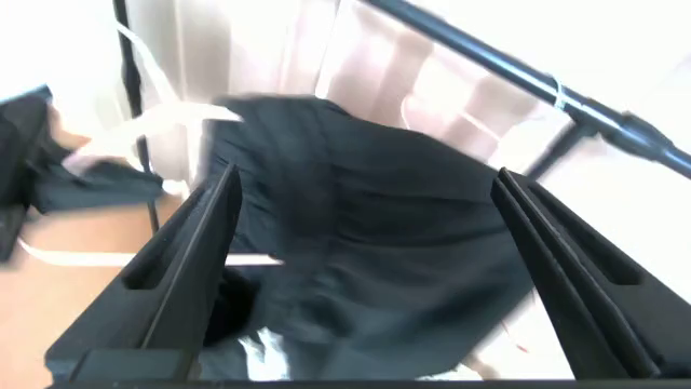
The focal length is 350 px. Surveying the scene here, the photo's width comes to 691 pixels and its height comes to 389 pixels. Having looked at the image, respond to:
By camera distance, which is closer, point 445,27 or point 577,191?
point 445,27

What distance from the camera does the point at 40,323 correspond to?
109.2 cm

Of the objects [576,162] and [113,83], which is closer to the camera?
[576,162]

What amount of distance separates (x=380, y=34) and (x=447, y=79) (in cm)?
15.5

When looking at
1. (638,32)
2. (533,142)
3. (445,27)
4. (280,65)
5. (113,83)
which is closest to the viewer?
(445,27)

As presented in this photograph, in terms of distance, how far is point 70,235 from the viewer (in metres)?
1.296

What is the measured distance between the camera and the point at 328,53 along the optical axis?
74.0 centimetres

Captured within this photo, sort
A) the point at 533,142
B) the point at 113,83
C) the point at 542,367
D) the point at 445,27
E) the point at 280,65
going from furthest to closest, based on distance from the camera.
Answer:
1. the point at 113,83
2. the point at 542,367
3. the point at 280,65
4. the point at 533,142
5. the point at 445,27

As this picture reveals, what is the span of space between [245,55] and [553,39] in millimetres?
655

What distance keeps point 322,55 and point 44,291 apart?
120.7 centimetres

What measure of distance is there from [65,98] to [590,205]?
6.150 feet

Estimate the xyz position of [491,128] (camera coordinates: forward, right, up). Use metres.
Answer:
(0.667, 0.282, 0.128)

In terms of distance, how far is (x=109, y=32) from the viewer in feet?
3.393

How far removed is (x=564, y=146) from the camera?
0.371 meters

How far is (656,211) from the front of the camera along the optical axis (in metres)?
0.617

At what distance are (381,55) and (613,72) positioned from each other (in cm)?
38.8

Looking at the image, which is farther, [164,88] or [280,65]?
[164,88]

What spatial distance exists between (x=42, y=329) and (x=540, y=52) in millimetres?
1515

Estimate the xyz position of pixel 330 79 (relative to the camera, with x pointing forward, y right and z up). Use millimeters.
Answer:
(780, -30, 258)

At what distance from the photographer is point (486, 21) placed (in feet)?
1.839

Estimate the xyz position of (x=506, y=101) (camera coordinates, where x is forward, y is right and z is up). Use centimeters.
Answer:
(62.0, 29.0, 16.7)

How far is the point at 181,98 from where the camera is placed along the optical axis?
105.8 centimetres

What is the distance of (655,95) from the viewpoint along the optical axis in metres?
0.513
